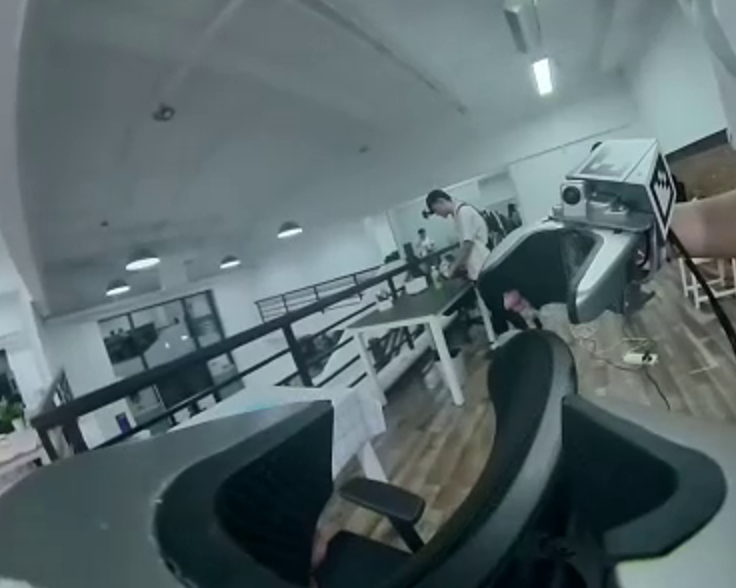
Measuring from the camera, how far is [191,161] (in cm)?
402.0

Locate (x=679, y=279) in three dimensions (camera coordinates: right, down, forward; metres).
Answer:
(3.041, -0.025, 2.054)

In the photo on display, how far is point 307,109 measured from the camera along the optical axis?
11.805 ft

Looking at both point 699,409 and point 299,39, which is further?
point 299,39

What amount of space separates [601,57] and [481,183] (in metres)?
2.87

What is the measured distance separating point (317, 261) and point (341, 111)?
124.47 inches

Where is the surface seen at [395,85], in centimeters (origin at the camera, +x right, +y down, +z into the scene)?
(25.5, -273.4, 341.7)

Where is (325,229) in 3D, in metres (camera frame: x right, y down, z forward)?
(-0.890, -1.292, 6.114)

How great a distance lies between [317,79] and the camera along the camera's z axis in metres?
2.99

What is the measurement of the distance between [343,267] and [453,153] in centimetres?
306.4

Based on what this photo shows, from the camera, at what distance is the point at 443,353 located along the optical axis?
6.582 feet

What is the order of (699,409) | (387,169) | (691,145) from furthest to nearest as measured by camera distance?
(387,169)
(691,145)
(699,409)

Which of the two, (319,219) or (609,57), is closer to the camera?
(609,57)

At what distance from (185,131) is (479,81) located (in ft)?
13.33

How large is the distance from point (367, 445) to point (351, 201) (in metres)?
5.38

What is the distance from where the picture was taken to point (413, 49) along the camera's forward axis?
8.653ft

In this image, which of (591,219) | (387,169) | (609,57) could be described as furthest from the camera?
(387,169)

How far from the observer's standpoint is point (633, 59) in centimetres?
244.3

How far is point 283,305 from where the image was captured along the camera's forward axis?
6.87 metres

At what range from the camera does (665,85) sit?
2033 millimetres

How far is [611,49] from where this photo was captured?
2391mm

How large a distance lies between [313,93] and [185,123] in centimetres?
159.5

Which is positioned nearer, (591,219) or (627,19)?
(591,219)
